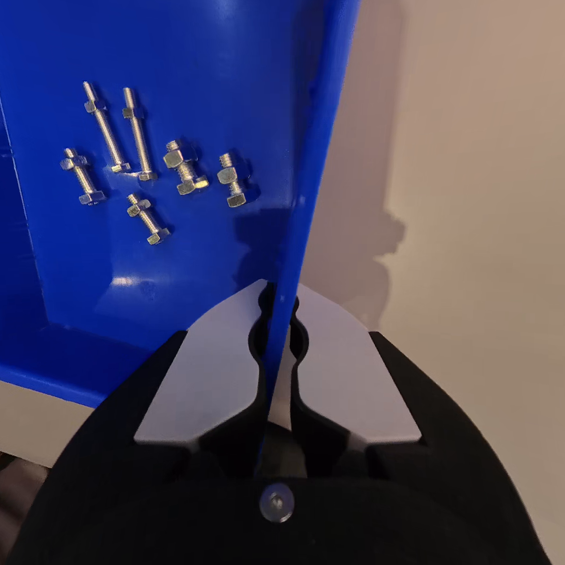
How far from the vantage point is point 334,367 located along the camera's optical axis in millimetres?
81

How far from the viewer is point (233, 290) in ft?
0.622

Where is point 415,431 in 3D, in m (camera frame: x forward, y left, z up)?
(0.064, -0.030, -0.034)

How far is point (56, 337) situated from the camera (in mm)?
221

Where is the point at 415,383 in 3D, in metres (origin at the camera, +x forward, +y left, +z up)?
(0.076, -0.036, -0.027)

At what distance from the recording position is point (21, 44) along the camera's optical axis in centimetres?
16.7

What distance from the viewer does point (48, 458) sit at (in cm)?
32.5

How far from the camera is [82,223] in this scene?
0.196 meters

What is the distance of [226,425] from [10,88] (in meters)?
0.234

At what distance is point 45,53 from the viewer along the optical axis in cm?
16.6

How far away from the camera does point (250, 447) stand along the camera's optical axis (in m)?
0.074

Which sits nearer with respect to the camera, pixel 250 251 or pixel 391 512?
pixel 391 512

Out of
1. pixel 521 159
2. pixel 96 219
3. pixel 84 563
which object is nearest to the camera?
pixel 84 563

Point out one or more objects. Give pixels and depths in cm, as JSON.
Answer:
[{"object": "tray floor", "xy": [160, 28], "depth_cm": 15.1}, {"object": "tabletop", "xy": [497, 215], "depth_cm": 15.5}]

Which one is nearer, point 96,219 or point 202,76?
point 202,76

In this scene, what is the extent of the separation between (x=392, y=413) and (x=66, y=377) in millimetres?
219

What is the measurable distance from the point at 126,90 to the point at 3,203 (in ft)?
0.376

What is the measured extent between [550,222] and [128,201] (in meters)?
0.236
